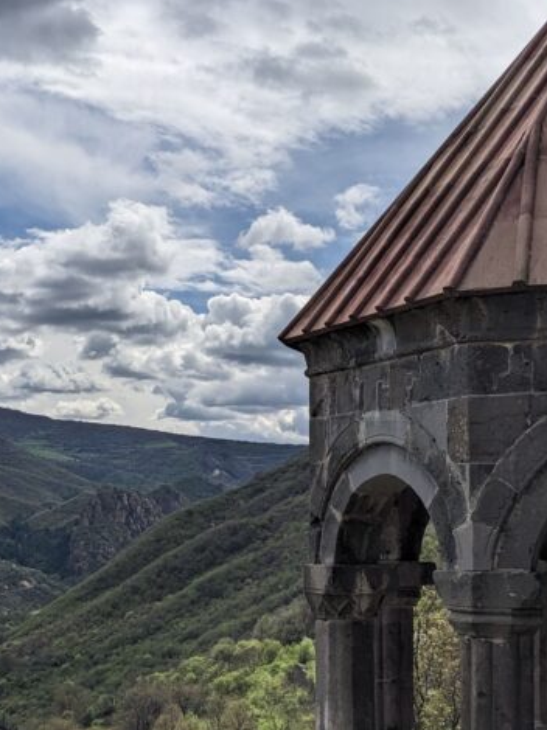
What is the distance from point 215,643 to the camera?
41.5 meters

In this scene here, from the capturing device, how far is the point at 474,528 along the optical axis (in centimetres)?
577

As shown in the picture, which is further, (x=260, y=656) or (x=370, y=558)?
(x=260, y=656)

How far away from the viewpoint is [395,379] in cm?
645

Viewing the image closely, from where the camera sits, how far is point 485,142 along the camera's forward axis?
6.90 meters

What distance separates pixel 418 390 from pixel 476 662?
146cm

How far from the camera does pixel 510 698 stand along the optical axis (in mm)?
5700

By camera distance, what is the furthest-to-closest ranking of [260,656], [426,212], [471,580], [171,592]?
1. [171,592]
2. [260,656]
3. [426,212]
4. [471,580]

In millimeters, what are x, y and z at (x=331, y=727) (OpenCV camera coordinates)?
(368, 2275, 7066)

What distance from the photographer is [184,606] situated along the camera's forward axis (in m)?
54.0

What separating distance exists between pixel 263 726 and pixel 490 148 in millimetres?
16962

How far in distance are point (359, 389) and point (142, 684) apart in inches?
1265

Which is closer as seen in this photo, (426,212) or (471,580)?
(471,580)

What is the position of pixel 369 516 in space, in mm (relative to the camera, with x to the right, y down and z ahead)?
(593, 952, 7181)

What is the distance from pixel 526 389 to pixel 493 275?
1.92ft

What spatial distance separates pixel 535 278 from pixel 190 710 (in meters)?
26.7

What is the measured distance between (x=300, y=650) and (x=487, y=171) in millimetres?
23781

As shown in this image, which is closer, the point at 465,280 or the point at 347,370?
the point at 465,280

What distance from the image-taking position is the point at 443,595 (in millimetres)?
5873

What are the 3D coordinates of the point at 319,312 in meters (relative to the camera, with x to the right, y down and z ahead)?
(0.27, -0.31, 7.12)

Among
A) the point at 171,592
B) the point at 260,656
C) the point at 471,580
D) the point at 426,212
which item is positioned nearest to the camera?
the point at 471,580

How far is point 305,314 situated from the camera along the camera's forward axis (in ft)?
23.8

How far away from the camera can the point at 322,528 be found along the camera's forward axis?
7173mm
